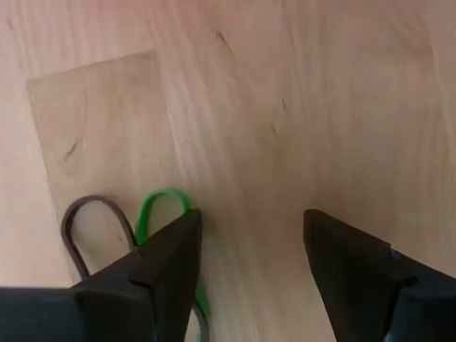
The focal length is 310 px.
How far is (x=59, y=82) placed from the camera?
10.4 cm

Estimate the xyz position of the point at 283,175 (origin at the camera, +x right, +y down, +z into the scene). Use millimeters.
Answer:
(19, 1, 103)

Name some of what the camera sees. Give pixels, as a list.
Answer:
- green rubber band [162, 201]

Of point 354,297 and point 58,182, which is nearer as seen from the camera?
point 354,297

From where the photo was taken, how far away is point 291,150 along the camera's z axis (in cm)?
10.2

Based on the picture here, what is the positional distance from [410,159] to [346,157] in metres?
0.02

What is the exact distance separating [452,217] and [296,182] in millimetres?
53

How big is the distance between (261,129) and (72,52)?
0.07m

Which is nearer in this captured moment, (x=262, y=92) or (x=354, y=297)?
(x=354, y=297)

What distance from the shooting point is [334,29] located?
0.327 ft

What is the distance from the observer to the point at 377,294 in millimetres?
64

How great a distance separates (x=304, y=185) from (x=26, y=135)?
0.318 feet

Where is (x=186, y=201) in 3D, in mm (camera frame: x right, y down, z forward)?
(-14, 10, 104)

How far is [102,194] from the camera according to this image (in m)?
0.11

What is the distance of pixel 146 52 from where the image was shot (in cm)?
10.3

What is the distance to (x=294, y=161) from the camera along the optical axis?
10.2 cm

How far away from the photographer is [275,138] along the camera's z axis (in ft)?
0.34

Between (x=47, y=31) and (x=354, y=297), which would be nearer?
(x=354, y=297)
